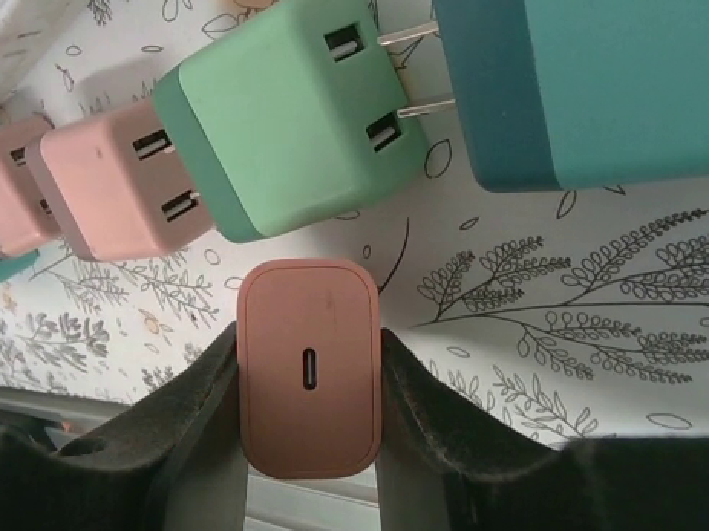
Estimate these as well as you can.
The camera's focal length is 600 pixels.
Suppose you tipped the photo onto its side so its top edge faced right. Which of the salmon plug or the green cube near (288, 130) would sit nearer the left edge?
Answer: the salmon plug
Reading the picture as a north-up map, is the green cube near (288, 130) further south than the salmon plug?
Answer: no
